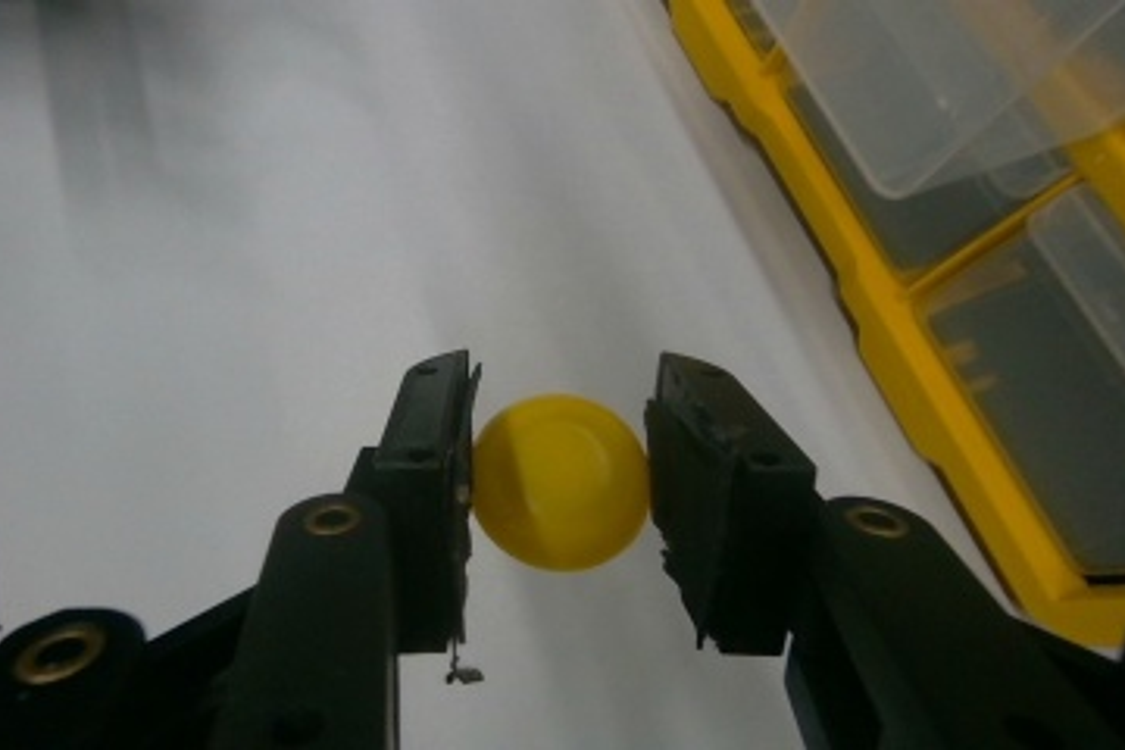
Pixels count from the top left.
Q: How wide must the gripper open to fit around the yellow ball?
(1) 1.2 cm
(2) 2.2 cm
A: 2
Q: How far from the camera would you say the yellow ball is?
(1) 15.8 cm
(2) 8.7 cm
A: 2
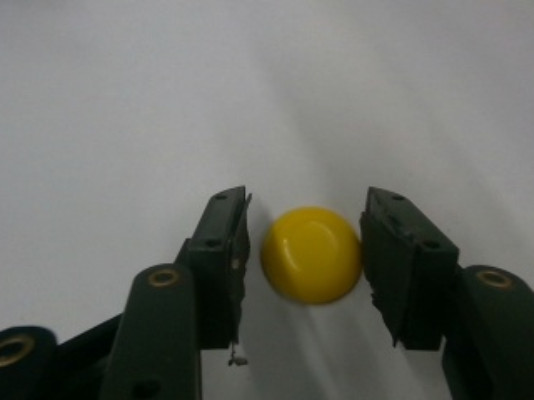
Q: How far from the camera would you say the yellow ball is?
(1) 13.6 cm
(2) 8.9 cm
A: 2
